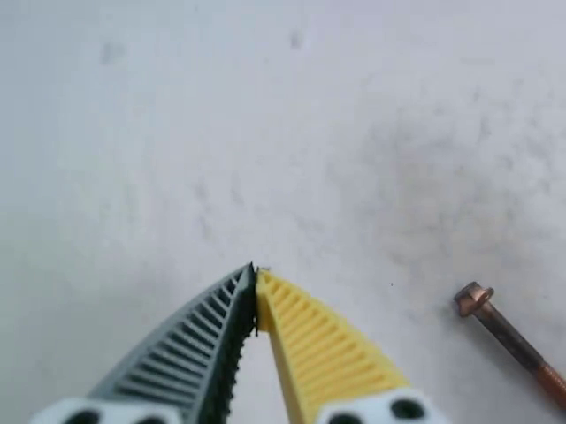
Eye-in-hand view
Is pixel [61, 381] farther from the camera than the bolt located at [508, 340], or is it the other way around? pixel [61, 381]
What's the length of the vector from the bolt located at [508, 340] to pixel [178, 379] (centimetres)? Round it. about 17 centimetres
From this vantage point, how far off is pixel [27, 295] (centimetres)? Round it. about 24 centimetres
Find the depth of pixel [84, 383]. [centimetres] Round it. about 22 centimetres
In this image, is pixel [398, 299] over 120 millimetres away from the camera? yes
